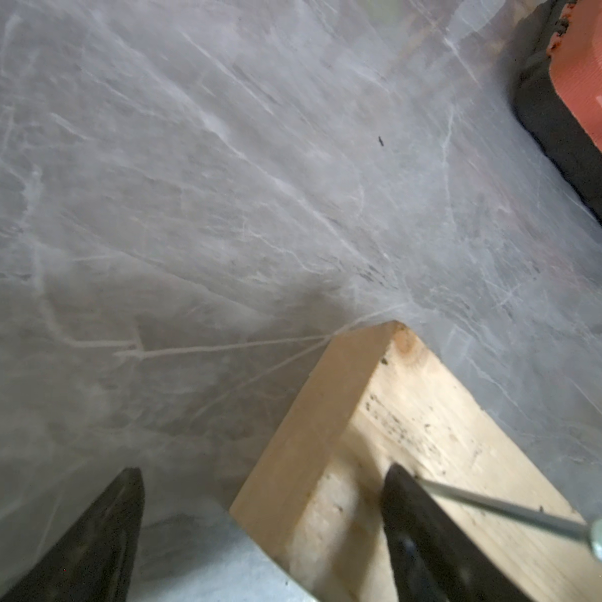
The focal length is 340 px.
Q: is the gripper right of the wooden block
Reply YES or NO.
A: NO
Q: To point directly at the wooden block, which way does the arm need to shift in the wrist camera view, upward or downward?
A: Should be up.
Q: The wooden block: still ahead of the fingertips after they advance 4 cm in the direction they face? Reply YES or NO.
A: NO
